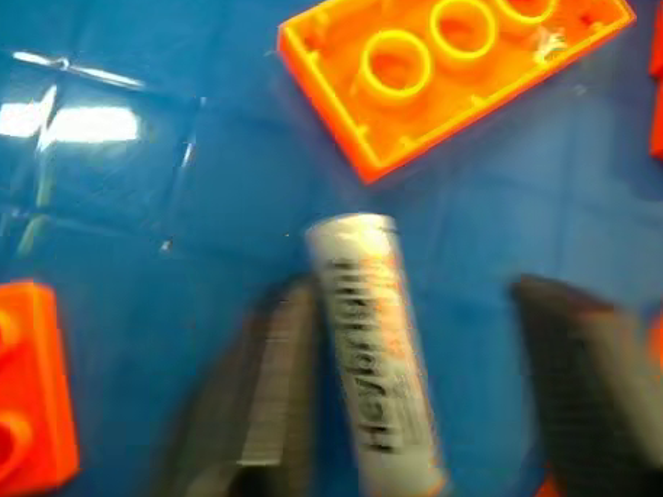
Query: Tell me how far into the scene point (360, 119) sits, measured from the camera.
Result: About 0.113 meters.
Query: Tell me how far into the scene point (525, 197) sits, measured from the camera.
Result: About 0.124 meters.
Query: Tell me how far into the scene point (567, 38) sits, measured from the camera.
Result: About 0.124 meters.
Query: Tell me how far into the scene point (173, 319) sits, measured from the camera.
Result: About 0.104 meters.
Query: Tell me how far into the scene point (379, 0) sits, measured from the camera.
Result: About 0.113 meters.
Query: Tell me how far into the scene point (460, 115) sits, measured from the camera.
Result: About 0.113 meters.
